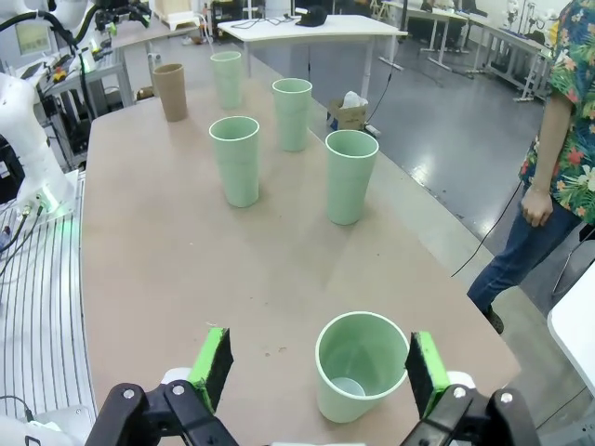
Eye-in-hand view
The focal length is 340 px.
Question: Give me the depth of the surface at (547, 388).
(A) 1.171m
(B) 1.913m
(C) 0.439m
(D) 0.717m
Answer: (A) 1.171m

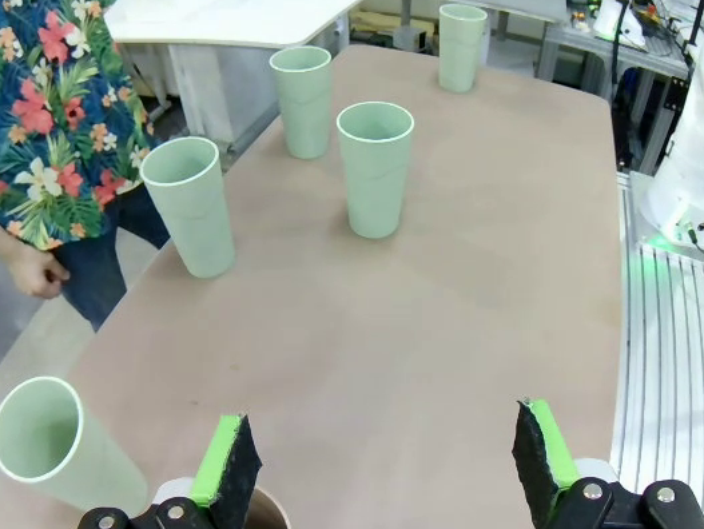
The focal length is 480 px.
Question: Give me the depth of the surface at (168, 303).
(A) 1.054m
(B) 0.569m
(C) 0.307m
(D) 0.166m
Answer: (B) 0.569m

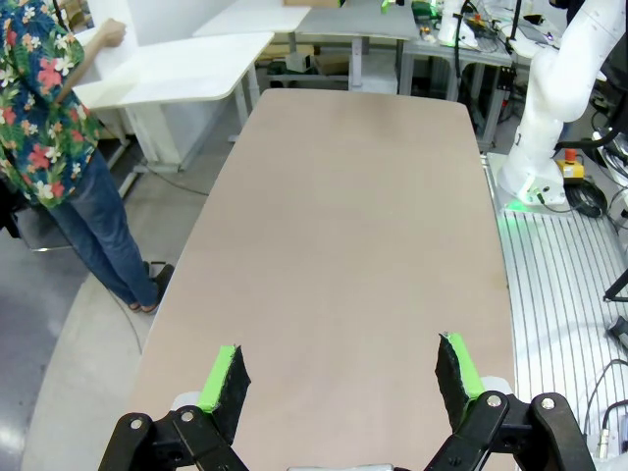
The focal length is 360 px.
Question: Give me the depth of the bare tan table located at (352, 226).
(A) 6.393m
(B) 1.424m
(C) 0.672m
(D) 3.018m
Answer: (C) 0.672m

